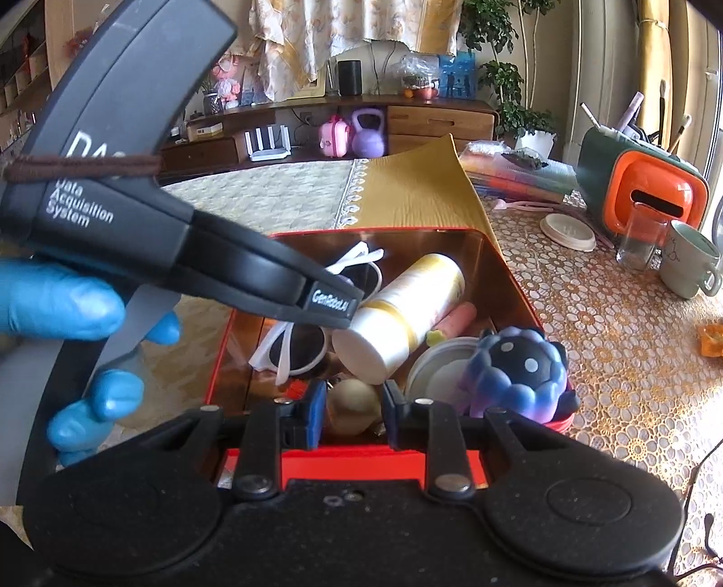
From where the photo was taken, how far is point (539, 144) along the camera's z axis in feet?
4.291

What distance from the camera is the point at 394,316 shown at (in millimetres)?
203

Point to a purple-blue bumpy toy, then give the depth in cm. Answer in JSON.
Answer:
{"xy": [520, 375], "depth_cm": 12.9}

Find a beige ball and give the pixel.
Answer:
(353,404)

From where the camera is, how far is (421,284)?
0.736ft

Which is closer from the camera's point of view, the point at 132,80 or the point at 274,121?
the point at 132,80

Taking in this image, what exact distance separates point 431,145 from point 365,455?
1.792 feet

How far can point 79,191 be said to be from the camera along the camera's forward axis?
0.052 m

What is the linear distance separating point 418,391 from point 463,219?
295 millimetres

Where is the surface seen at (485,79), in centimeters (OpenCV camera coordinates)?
(66.3, -116.6, 133.0)

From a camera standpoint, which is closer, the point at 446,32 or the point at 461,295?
the point at 461,295

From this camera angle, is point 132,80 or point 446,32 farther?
point 446,32

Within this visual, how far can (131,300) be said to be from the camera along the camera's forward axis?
0.095 meters

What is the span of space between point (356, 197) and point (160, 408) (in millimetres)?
368

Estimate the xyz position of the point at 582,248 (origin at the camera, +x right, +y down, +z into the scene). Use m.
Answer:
(0.287, -0.076, 0.350)

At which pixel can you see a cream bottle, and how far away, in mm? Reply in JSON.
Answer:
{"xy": [407, 312], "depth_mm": 206}

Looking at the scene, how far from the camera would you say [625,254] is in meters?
0.329

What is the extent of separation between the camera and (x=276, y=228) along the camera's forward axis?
1.333 feet

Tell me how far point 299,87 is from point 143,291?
193.5 cm

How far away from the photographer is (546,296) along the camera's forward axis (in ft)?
0.961
